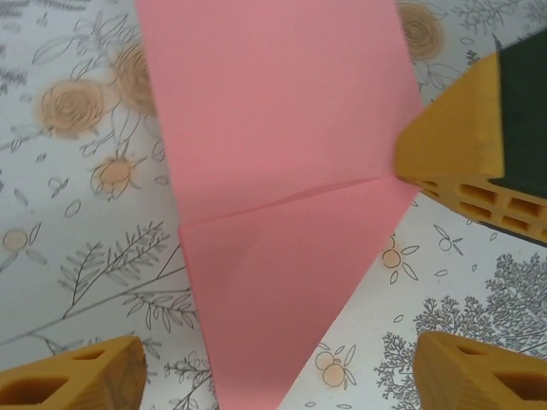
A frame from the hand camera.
Prompt: Does the point at (x=467, y=357) appear closer to the camera than the point at (x=252, y=364) in this picture?
(a) No
(b) Yes
Response: (b) Yes

Prompt: Can you tell if the point at (x=537, y=315) is closer to the camera than the point at (x=322, y=211)?
(a) No
(b) Yes
Response: (a) No

Prompt: Say whether the point at (x=482, y=390) sits closer to the lens than the point at (x=11, y=110) does.
(a) No
(b) Yes
Response: (b) Yes

